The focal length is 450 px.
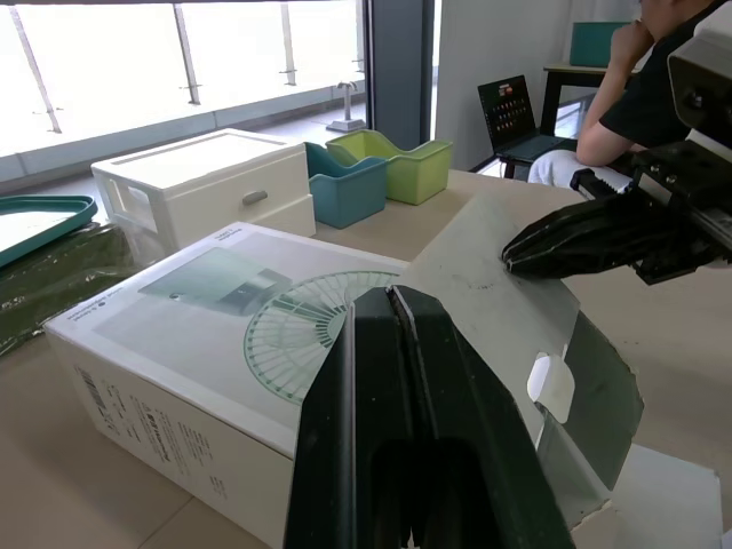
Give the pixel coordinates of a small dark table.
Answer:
(578, 74)

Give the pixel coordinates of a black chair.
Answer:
[510, 169]

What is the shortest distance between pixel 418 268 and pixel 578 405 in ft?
0.285

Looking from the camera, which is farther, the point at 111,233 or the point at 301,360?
the point at 111,233

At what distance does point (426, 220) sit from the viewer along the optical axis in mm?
552

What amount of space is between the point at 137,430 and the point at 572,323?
224 mm

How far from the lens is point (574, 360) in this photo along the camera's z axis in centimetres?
19.4

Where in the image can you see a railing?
[184, 52]

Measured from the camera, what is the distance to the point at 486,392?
0.064 meters

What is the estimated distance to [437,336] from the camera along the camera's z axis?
0.233 feet

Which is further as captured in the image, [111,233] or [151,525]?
[111,233]

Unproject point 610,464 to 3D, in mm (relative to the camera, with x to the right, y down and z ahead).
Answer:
(104, 82, 191)

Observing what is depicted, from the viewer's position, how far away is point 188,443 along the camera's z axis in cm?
20.3

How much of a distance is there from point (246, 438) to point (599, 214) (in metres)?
0.180

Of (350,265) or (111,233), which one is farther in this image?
(111,233)

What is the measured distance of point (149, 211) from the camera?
1.254 ft

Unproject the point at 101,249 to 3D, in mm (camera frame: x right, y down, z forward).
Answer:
(-232, -21, 392)

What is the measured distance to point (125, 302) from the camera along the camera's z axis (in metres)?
0.246

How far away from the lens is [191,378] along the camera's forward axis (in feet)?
0.642

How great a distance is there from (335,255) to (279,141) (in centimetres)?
24.1
